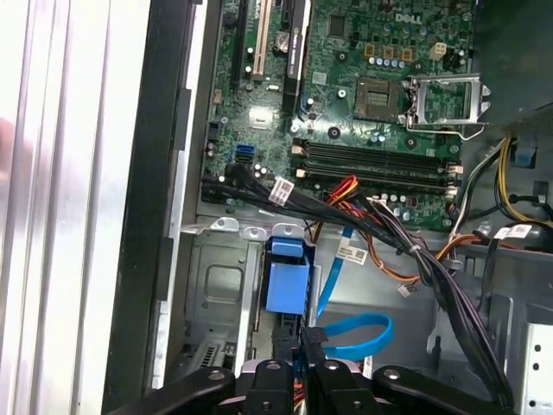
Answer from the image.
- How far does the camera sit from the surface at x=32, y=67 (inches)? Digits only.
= 13.4
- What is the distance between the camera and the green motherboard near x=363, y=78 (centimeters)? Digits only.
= 33.1
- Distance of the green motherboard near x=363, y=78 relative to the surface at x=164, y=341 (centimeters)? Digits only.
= 28.8
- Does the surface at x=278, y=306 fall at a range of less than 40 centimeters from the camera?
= yes
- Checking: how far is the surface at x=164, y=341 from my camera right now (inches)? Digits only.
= 6.8
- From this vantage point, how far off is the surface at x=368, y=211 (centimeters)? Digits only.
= 28.1
